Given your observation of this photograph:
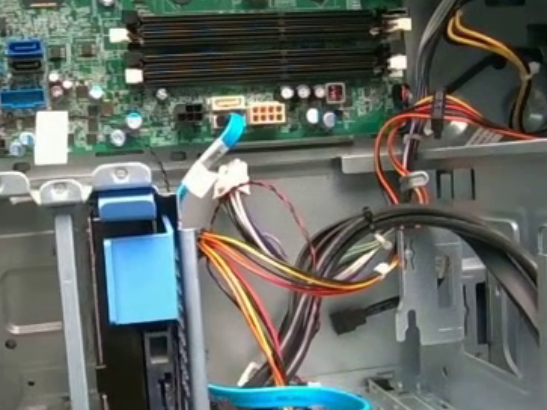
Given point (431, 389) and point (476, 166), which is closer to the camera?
point (476, 166)

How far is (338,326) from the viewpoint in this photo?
0.360 m

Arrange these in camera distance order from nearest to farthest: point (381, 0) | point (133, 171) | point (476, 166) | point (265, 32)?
point (133, 171) < point (476, 166) < point (265, 32) < point (381, 0)

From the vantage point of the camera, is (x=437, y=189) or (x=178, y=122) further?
(x=437, y=189)

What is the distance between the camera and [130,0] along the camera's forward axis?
0.307 m

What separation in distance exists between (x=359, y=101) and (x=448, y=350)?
14.4cm

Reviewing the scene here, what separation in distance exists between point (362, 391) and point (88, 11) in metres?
0.265

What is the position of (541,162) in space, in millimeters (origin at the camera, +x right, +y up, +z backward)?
(107, 17, -256)

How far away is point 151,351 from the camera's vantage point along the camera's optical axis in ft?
0.597

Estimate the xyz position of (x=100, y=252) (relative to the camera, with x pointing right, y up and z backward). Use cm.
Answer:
(-5.2, -1.4, -17.4)

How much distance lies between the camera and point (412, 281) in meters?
0.310

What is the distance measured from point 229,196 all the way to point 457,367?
150mm

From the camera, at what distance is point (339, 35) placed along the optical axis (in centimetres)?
33.2

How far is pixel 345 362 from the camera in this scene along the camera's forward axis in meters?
0.366

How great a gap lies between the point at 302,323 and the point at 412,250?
6.7cm

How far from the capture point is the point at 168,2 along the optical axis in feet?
1.024

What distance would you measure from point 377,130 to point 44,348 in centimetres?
22.3

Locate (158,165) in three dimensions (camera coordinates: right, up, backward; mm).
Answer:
(-62, 22, -320)

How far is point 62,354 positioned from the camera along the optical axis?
318 millimetres

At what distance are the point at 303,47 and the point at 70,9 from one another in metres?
0.126

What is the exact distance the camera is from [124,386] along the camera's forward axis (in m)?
0.180

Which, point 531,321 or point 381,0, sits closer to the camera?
point 531,321

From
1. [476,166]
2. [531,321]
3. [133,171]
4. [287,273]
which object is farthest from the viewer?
[476,166]
